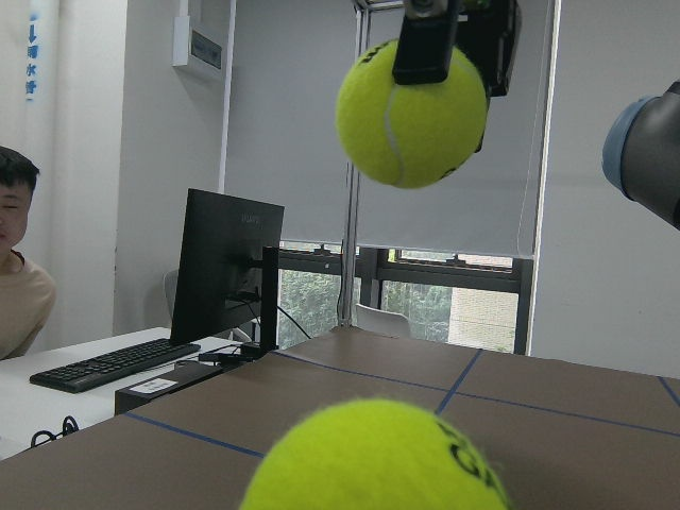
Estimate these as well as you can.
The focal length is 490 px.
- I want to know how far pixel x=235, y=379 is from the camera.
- 90 cm
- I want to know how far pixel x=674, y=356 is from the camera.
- 211 cm
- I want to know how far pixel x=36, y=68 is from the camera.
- 214 cm
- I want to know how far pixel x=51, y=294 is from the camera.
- 135 cm
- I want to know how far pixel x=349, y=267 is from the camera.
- 141 cm
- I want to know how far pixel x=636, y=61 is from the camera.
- 213 cm
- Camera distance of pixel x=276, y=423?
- 72 cm
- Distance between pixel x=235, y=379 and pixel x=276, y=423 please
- 20 cm
